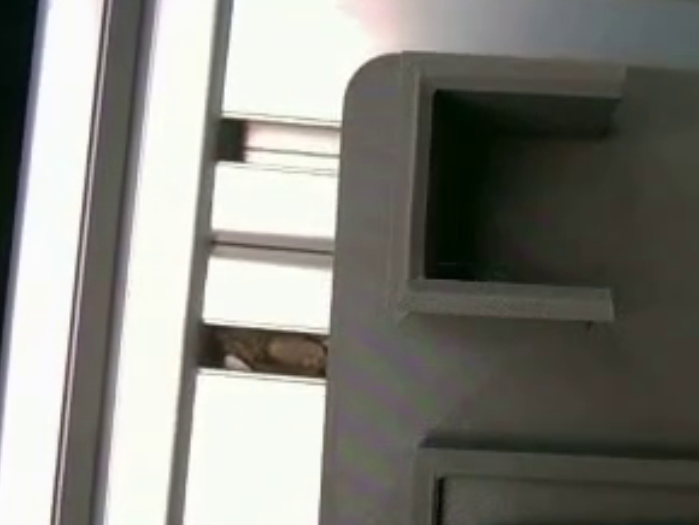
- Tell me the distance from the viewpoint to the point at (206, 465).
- About 19.1 cm.
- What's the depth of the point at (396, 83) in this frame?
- About 17.9 cm.
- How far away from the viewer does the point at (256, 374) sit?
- About 18.9 cm.
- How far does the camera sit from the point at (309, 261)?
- About 18.9 cm.
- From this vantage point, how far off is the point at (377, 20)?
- About 18.7 cm.
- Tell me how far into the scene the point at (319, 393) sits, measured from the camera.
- About 18.7 cm.
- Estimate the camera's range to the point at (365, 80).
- About 18.1 cm.
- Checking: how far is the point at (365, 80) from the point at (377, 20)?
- About 1.4 cm.
